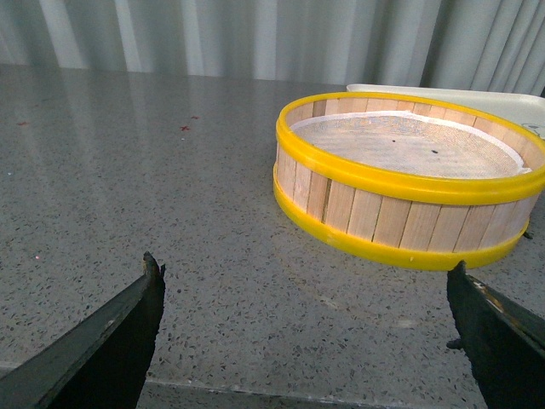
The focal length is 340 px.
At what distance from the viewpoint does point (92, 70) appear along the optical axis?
2.494ft

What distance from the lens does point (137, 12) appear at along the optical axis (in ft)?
2.14

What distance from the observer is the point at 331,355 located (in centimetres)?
16.8

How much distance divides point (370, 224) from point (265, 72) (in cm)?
59.9

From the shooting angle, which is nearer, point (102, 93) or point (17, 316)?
point (17, 316)

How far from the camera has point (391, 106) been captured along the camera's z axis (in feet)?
1.26

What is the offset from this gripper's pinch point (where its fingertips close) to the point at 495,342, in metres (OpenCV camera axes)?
(0.044, 0.010, -0.021)

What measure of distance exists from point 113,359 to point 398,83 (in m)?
0.78

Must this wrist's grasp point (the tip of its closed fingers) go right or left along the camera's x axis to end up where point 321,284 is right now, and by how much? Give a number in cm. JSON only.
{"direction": "right", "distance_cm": 2.2}

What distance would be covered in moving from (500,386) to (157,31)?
0.79m

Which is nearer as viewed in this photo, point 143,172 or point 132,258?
point 132,258

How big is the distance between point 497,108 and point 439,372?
0.62 meters

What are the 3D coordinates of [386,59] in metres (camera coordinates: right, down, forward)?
(0.241, -0.318, 0.714)

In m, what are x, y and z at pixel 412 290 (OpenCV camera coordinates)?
(0.087, 0.050, 0.210)

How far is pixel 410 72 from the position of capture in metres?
0.71

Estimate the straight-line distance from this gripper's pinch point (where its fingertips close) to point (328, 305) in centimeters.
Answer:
10.3

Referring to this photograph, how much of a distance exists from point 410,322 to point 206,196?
189 mm

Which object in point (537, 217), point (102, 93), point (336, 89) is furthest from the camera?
point (336, 89)

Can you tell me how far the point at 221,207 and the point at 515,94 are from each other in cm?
69.6

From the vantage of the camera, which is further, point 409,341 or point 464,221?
point 464,221

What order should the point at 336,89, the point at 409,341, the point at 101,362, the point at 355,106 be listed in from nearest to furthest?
the point at 101,362, the point at 409,341, the point at 355,106, the point at 336,89

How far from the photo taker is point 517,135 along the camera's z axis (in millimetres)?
300

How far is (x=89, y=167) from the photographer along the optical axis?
340 mm

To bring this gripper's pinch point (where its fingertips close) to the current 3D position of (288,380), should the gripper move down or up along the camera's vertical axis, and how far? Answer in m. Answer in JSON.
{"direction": "down", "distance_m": 0.058}

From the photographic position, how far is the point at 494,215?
0.21 metres

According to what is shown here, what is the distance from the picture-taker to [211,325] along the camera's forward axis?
0.593 ft

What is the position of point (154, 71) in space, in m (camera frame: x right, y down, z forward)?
(-0.260, -0.306, 0.747)
